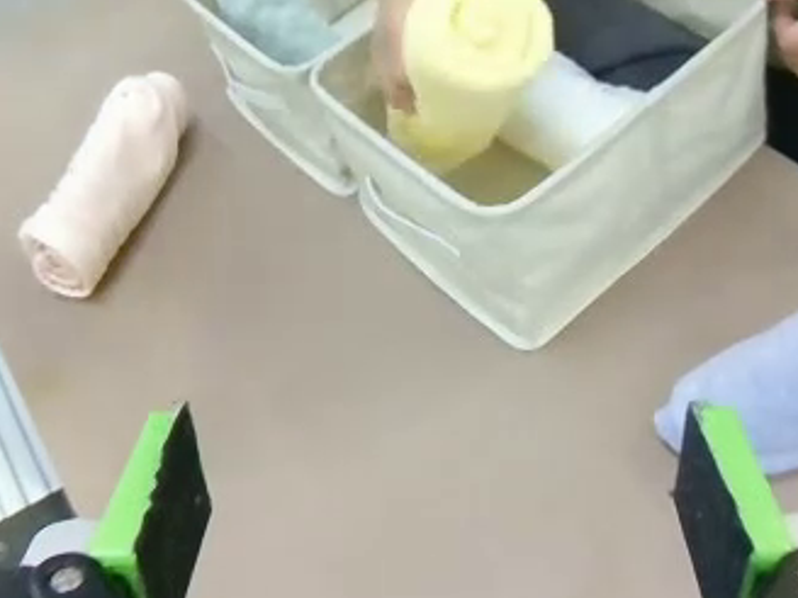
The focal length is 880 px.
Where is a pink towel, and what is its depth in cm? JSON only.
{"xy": [71, 239], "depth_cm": 70.0}
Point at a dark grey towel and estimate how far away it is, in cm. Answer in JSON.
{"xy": [611, 35], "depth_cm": 69.1}
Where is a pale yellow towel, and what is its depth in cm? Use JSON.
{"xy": [478, 27], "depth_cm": 51.1}
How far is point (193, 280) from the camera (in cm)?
73.1
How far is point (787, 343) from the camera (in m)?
0.473
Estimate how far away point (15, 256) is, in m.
0.807
